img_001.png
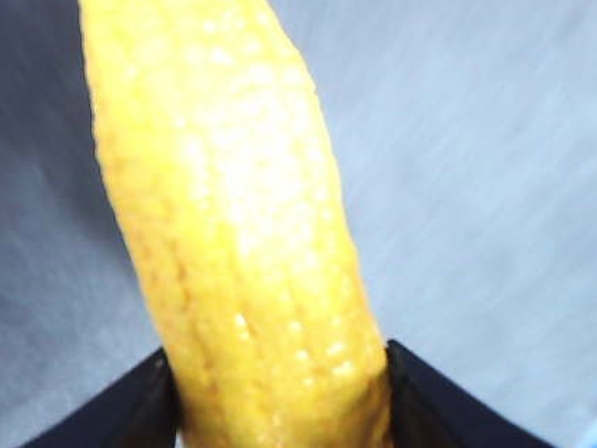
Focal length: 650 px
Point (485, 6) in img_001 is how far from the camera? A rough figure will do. 29 centimetres.
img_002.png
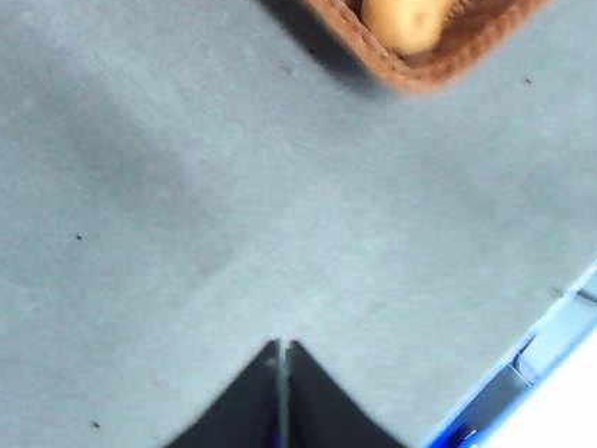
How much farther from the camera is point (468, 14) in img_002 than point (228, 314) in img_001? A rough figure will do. 36 centimetres.
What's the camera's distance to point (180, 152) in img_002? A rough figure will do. 45 centimetres.
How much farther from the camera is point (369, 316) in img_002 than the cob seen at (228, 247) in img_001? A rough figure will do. 34 centimetres.
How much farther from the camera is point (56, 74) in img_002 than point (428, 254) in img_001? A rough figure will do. 19 centimetres.
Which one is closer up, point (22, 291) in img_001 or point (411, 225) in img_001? Point (22, 291) in img_001.
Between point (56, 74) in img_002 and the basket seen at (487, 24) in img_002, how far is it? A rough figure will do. 30 centimetres.
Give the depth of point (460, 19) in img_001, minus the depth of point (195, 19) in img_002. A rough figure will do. -20 centimetres.
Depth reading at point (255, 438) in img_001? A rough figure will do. 10 centimetres.
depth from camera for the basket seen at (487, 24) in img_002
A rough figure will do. 42 centimetres.
